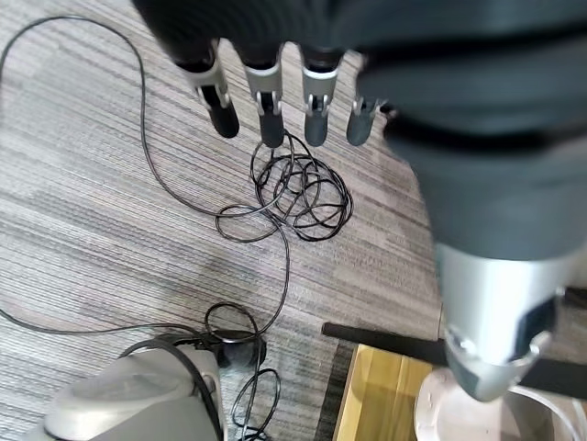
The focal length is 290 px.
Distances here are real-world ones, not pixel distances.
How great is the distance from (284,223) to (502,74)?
21.36 inches

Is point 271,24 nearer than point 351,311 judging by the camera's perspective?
Yes

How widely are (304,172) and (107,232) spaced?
0.397 m

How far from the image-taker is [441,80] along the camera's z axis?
61mm

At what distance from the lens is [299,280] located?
0.595 metres

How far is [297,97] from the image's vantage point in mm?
711

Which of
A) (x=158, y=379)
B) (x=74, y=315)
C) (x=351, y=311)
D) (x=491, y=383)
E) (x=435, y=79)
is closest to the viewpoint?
(x=435, y=79)

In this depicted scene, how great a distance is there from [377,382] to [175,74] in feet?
2.284

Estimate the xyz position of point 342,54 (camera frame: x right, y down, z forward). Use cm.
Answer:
(1.8, -7.5, 11.9)

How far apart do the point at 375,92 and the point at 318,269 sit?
1.836 ft

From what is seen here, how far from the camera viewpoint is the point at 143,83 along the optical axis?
21.88 inches

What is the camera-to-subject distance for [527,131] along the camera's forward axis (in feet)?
0.205

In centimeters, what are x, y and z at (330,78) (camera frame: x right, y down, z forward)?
(1.4, -7.2, 13.1)

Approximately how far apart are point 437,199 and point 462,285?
0.049 meters

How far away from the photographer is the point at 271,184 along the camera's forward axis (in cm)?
61.8

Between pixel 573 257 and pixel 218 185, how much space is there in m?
0.551

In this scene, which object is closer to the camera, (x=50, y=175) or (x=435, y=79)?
(x=435, y=79)

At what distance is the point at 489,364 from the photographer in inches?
5.35

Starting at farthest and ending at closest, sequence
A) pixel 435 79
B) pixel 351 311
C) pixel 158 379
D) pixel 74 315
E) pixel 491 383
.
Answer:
1. pixel 351 311
2. pixel 74 315
3. pixel 158 379
4. pixel 491 383
5. pixel 435 79

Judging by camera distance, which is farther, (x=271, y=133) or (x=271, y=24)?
(x=271, y=133)

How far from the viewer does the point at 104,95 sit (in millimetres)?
517

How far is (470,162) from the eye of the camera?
0.072 meters

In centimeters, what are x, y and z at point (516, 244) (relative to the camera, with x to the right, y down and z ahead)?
(6.7, 0.3, 8.9)
